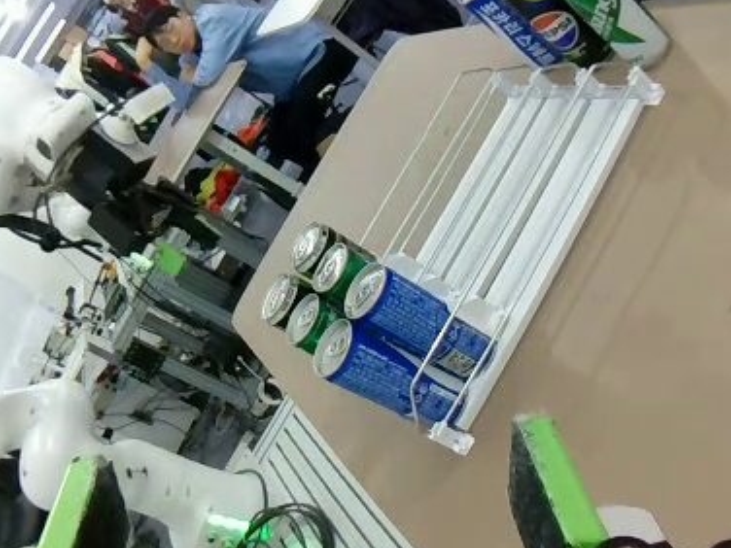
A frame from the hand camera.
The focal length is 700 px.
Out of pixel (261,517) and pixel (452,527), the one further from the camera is pixel (261,517).
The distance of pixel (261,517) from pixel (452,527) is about 55.5 cm.
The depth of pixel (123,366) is 292.9 cm.
